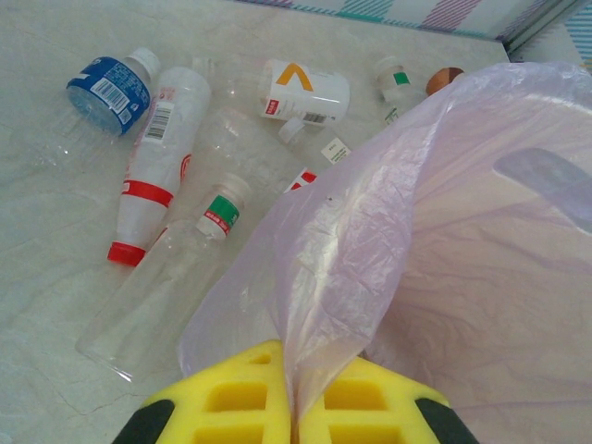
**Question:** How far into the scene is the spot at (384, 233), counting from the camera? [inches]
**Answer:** Around 3.4 in

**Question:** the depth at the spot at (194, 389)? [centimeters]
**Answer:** Around 6.6 cm

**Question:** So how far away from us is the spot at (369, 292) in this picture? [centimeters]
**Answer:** Around 8.1 cm

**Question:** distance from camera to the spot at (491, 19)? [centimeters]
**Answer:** Around 69.7 cm

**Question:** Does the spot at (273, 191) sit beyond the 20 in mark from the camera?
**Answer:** No

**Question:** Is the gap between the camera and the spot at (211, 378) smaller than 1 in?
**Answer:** No

